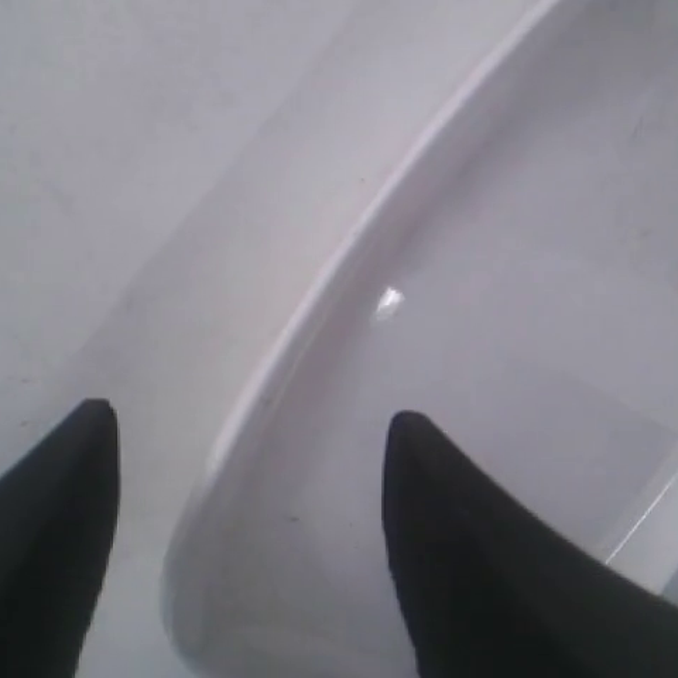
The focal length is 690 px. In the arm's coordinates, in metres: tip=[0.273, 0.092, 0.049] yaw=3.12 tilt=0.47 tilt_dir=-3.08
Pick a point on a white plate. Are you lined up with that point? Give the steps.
White plate: at (493, 283)
Going straight down, the gripper lands at: (159, 375)
Error right in the image ~ 0.105 m
Error up in the image ~ 0.011 m
Image right, in the arm's axes = (cos(yaw), sin(yaw)) = (cos(3.12), sin(3.12)) = (-1.000, 0.022)
Image up, in the arm's axes = (-sin(yaw), cos(yaw)) = (-0.022, -1.000)
Move = error right * image right + error up * image up = 0.105 * (-1.000, 0.022) + 0.011 * (-0.022, -1.000) = (-0.105, -0.009) m
Goal = tip + move = (0.273, 0.092) + (-0.105, -0.009) = (0.168, 0.083) m
Length of the move = sqrt((-0.105)**2 + (-0.009)**2) = 0.105 m
Lined up (within 0.02 m)? 0.105 >= 0.02, so no
